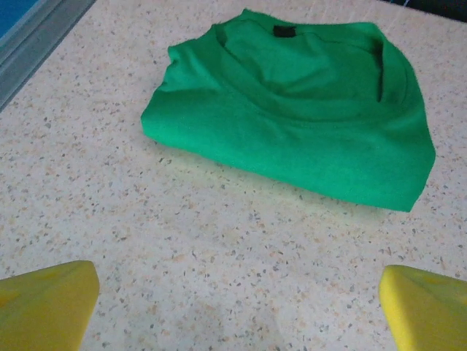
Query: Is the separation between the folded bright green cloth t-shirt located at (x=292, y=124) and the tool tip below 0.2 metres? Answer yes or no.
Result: Yes.
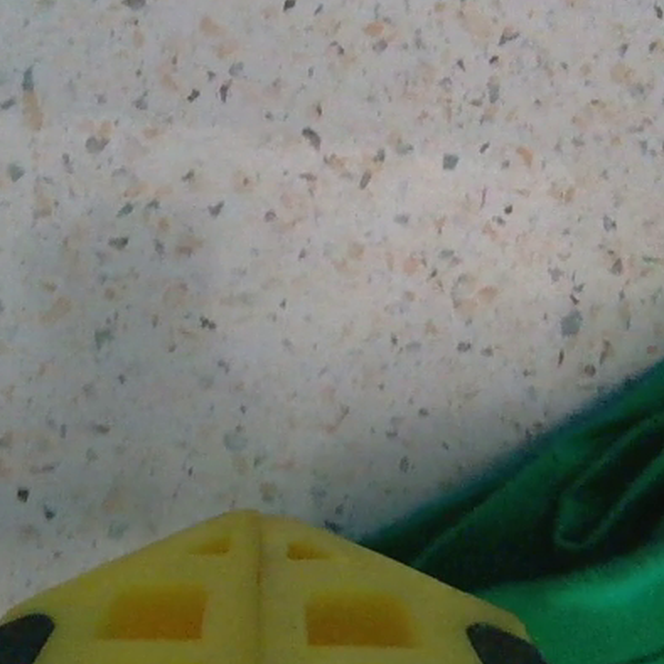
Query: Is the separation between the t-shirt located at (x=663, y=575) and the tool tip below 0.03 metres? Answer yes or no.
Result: No.
